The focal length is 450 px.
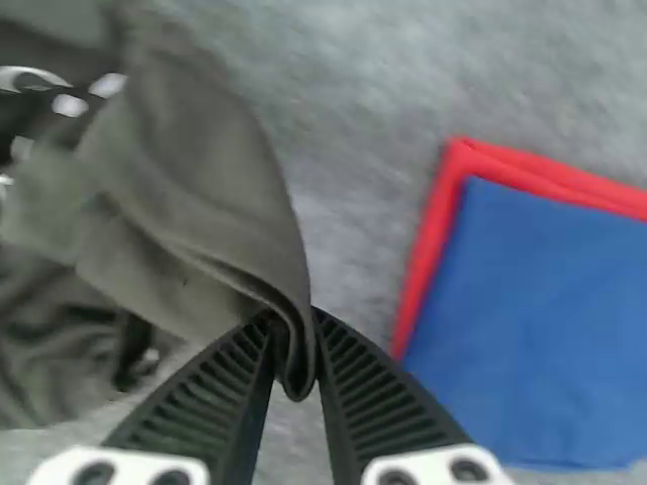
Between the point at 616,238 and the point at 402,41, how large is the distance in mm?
152

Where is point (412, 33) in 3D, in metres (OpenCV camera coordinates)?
(0.042, -0.110, 0.241)

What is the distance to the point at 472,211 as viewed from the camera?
0.231m

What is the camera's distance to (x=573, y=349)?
0.243 meters

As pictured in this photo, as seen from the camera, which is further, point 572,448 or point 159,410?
point 572,448

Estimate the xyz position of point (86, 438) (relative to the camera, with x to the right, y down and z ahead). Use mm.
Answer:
(-137, 108, 254)

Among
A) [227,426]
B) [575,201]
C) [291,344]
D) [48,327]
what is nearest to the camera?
[227,426]

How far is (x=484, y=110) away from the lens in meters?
0.252

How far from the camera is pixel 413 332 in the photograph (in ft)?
0.792

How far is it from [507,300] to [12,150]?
237 millimetres

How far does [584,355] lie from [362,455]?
0.210 m

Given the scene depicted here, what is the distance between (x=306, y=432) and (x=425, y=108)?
0.197m

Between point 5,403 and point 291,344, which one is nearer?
point 291,344

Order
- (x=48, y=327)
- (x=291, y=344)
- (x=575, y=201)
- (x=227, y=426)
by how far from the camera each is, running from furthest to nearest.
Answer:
(x=575, y=201) > (x=48, y=327) > (x=291, y=344) > (x=227, y=426)

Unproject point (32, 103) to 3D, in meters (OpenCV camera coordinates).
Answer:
(-0.126, -0.058, 0.191)

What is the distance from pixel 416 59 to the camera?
0.798 ft

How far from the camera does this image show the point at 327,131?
24.4cm

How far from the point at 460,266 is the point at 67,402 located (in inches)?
8.18

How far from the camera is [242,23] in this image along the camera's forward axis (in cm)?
23.2

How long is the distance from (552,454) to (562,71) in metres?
0.209

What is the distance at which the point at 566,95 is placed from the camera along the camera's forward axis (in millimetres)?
256

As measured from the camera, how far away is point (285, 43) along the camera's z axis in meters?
0.236

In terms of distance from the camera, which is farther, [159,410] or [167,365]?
[167,365]
